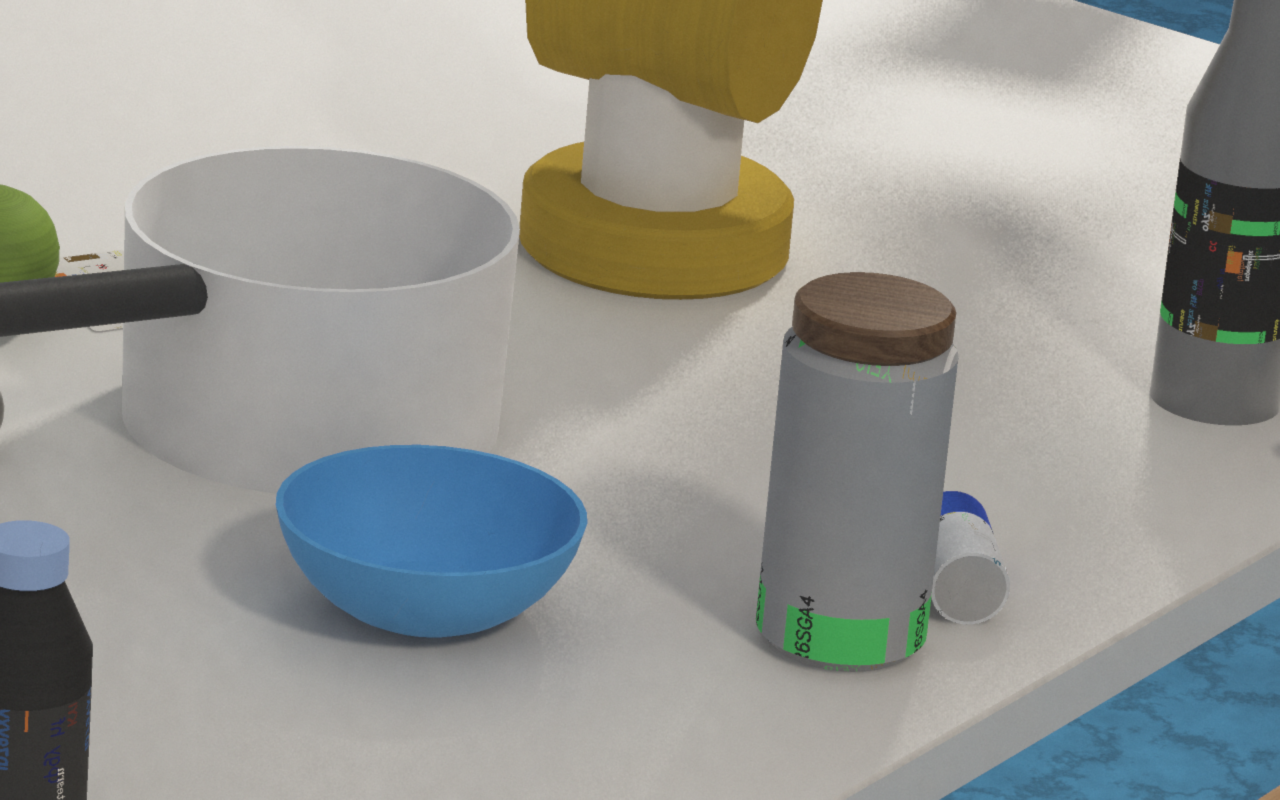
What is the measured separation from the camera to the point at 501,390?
7.352 feet

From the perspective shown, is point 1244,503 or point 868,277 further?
point 1244,503

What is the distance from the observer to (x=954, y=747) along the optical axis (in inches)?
80.03

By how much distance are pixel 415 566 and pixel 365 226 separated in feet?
0.793

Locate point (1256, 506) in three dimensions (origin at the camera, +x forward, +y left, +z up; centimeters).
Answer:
(225.4, -26.9, -4.6)

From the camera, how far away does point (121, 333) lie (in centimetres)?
232.9

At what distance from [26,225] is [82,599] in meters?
0.284

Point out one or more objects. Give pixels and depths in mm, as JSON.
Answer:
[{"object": "battery", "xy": [967, 563], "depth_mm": 2108}, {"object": "jar", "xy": [857, 471], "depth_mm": 2029}]

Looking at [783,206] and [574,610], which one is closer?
[574,610]

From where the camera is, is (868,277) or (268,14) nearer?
(868,277)

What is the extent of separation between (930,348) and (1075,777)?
2.014 metres

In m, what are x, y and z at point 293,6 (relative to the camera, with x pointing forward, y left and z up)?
(2.759, 0.185, 0.210)

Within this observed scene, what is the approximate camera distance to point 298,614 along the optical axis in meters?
2.078

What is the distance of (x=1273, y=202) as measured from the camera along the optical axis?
7.524ft

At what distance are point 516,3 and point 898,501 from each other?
814mm

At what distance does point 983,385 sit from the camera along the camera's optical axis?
7.724 ft

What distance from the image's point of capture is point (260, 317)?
2152mm

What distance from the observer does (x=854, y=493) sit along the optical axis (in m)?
2.033
